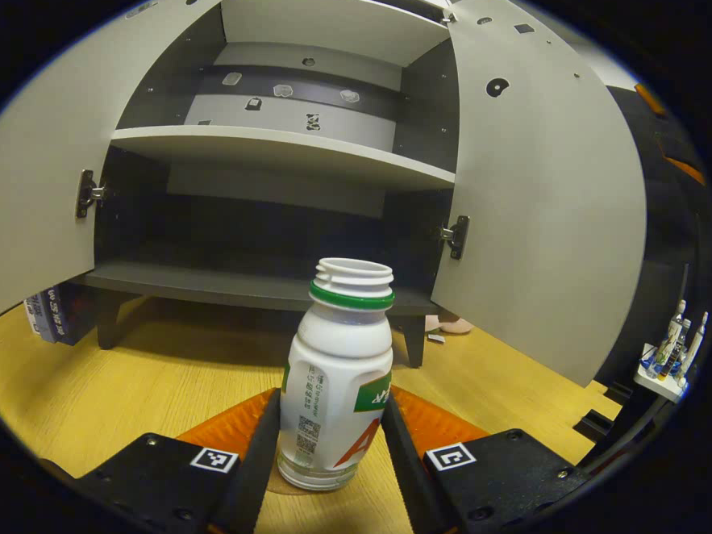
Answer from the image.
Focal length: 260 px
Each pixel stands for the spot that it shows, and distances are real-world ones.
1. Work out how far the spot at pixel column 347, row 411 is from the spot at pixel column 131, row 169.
43.1cm.
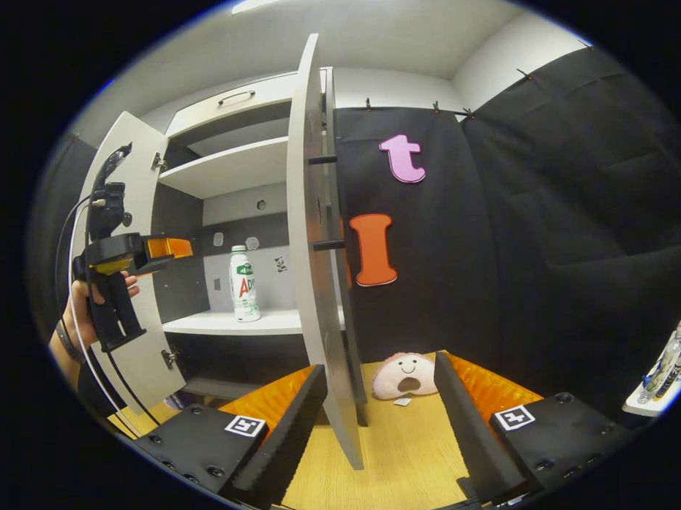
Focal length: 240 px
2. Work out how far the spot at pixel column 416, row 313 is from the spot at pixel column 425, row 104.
137.5cm.
